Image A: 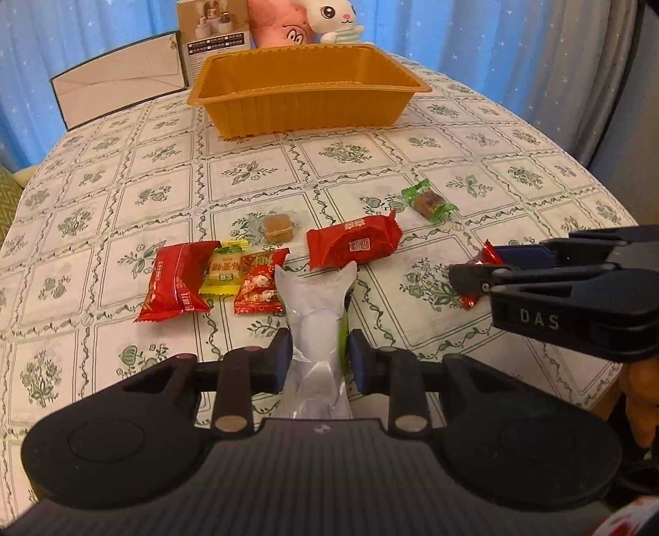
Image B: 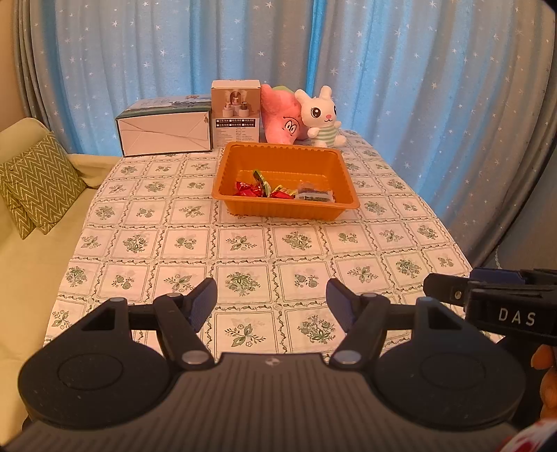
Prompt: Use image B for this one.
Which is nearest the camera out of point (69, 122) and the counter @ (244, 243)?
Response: Looks like the counter @ (244, 243).

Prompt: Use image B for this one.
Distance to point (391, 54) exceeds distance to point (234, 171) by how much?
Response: About 5.5 inches further away.

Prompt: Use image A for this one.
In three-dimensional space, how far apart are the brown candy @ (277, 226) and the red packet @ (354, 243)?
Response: About 2.4 inches apart.

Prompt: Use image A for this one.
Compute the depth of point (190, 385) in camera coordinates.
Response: 3.1 inches from the camera.

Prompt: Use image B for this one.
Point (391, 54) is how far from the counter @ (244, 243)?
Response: About 34.0 inches, straight-line.

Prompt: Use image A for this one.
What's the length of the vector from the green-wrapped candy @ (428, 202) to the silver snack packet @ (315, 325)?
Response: Around 5.9 inches, point to point.

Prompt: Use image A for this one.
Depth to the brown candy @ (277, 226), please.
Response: Its depth is about 8.9 inches.

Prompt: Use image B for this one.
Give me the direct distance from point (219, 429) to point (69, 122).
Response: Just about 62.9 inches.

